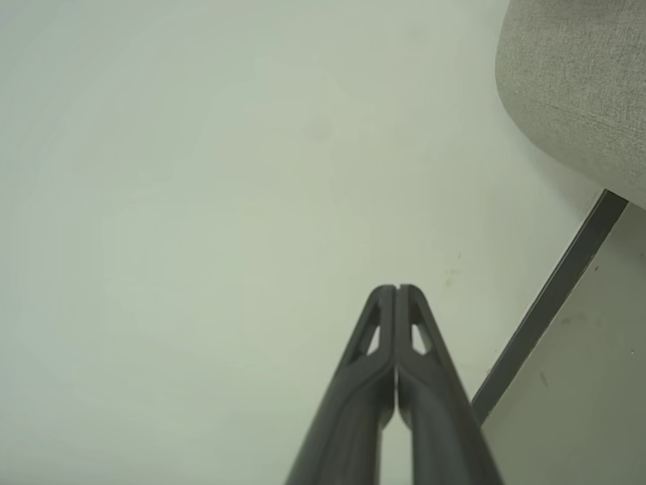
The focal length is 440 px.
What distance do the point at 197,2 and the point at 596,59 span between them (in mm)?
405

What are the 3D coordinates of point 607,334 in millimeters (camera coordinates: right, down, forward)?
(421, 134, 573)

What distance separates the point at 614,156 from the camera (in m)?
0.260

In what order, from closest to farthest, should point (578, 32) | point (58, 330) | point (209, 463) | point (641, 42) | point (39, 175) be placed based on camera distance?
point (641, 42), point (578, 32), point (39, 175), point (58, 330), point (209, 463)

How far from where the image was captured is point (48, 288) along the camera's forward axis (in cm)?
65.4

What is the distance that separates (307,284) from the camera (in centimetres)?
65.8

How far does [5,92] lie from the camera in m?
0.541

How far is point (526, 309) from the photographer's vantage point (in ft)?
2.267

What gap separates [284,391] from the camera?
29.62 inches

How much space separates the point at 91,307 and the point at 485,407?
0.679 m

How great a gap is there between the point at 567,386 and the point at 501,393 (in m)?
0.169

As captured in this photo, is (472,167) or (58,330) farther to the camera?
(58,330)

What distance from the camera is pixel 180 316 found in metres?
0.680

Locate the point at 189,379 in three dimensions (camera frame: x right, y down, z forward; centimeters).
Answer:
(-21.0, 21.9, 73.5)

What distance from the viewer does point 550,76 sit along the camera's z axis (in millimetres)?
319

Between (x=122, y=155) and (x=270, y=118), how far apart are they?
17.8cm

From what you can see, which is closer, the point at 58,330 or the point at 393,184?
the point at 393,184

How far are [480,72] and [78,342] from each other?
668 millimetres

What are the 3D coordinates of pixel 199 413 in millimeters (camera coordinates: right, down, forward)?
(-208, 291, 770)

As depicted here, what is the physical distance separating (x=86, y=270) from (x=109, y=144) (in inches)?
7.06

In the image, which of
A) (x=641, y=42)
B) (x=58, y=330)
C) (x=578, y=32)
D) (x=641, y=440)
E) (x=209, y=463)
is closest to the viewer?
(x=641, y=42)

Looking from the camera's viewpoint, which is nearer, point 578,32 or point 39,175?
point 578,32

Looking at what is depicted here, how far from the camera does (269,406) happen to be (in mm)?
767
